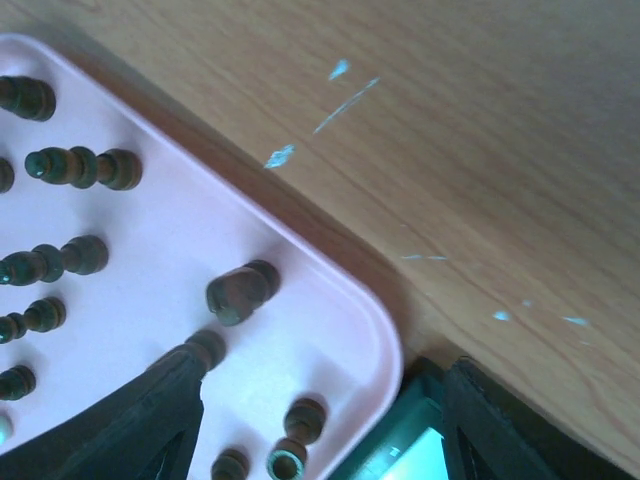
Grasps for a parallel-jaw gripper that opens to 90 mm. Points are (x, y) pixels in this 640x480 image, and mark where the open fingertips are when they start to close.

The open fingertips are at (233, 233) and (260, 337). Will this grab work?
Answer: Yes

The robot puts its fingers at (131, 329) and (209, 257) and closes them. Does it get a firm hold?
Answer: No

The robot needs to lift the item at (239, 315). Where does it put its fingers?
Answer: [[190, 243], [325, 330]]

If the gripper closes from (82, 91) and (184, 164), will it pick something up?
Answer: No

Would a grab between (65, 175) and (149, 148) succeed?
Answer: Yes

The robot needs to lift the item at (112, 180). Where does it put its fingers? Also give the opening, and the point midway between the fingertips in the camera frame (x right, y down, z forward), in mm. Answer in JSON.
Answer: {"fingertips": [[62, 131], [157, 208]], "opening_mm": 51, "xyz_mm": [-83, -27, 152]}

